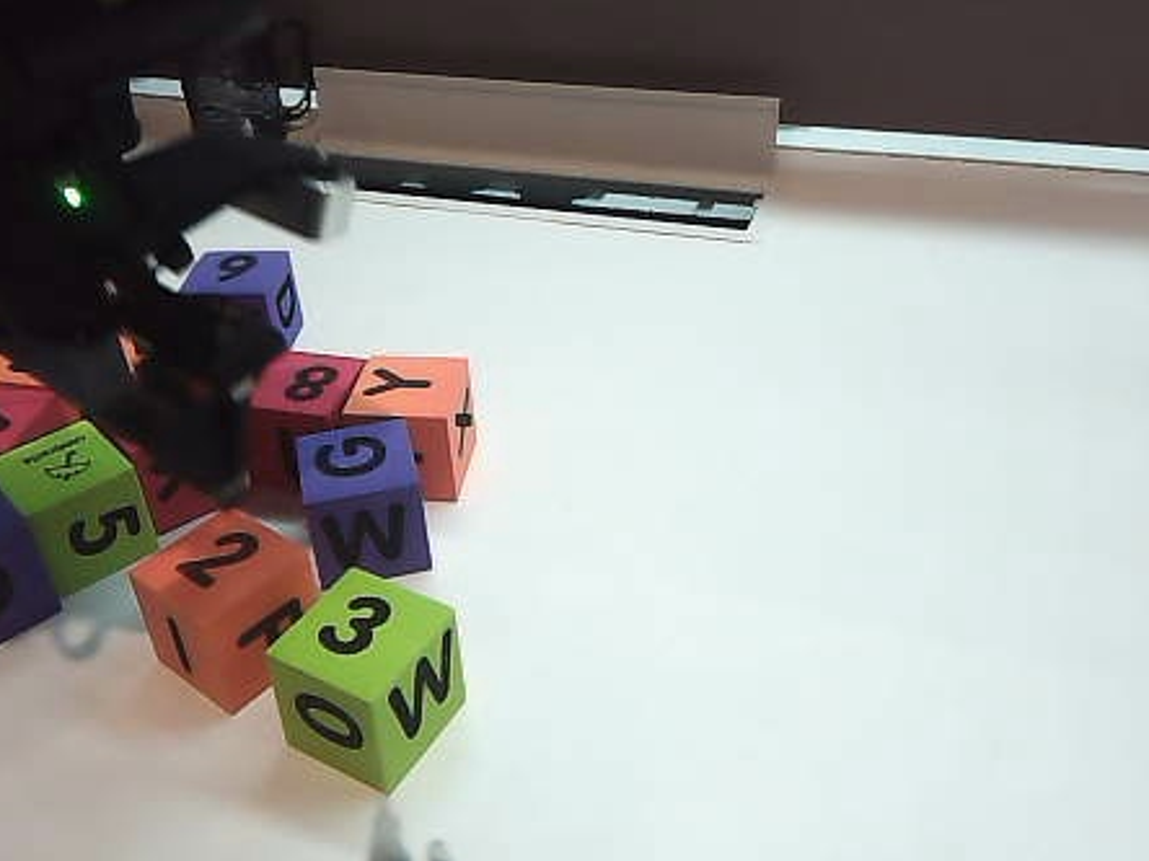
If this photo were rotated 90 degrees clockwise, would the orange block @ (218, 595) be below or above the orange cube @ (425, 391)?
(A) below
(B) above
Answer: B
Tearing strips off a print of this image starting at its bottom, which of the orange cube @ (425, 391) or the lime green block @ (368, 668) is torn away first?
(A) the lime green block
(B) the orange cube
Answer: A
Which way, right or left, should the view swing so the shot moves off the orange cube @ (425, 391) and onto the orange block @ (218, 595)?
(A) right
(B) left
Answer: B
